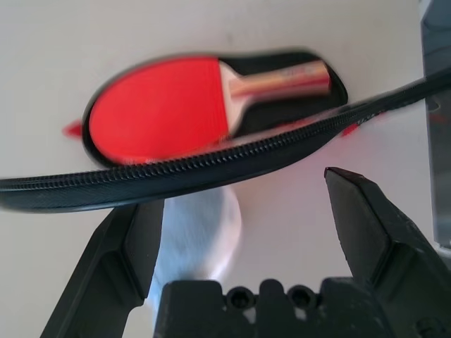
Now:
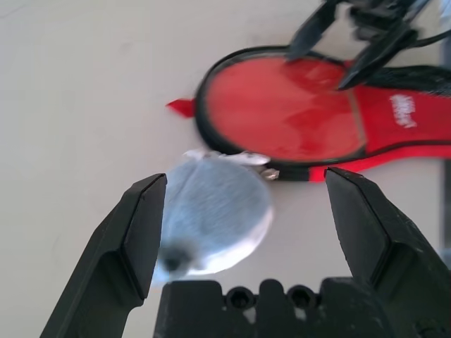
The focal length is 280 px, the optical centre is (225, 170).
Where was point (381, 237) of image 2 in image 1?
on the gripper
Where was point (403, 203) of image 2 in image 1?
[398, 190]
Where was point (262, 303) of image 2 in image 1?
on the gripper
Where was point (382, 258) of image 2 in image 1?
on the gripper
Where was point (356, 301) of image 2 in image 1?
on the gripper
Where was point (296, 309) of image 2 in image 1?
on the gripper
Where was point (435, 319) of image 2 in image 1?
on the gripper
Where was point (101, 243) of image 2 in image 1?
on the gripper
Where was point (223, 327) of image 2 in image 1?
on the gripper
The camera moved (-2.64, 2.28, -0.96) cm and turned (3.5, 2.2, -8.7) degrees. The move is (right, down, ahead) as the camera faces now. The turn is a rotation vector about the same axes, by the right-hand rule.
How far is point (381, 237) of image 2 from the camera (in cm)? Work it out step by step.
Match in image 1: it moves with the camera, so can't triangulate
Estimated depth ~ 7.9 cm
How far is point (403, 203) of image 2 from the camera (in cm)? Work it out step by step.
Match in image 1: (398, 190)
Lens distortion: small
With the camera's turn undone = (398, 190) rotated by (-3.5, -2.2, 8.7) degrees = (379, 231)
Disparity in y = 231 - 203 = 28 px
Pixels from centre = 231 - 170 = 61 px
Depth = (focal length * move down - pixels from centre * move ahead) / disparity = (280 * 2.28 - 61 * (-0.96)) / 28 = (638.4 - (-58.56)) / 28 = 696.96 / 28 = 24.9 cm
